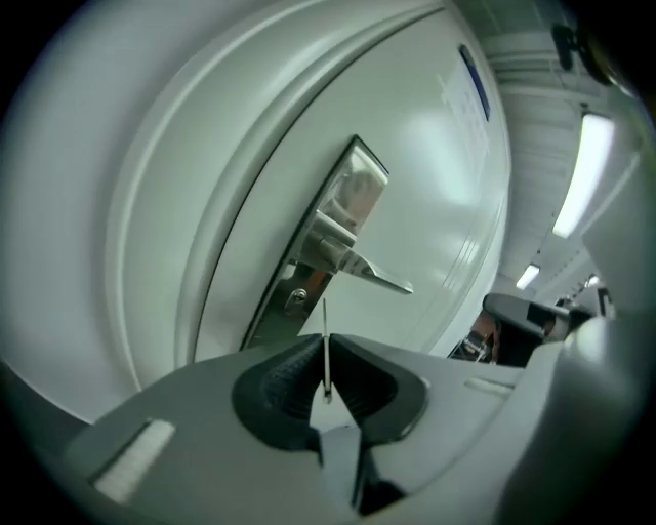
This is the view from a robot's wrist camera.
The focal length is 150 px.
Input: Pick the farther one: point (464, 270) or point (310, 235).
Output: point (464, 270)
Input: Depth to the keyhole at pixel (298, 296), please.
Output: 183mm
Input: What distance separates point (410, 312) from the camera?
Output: 373mm
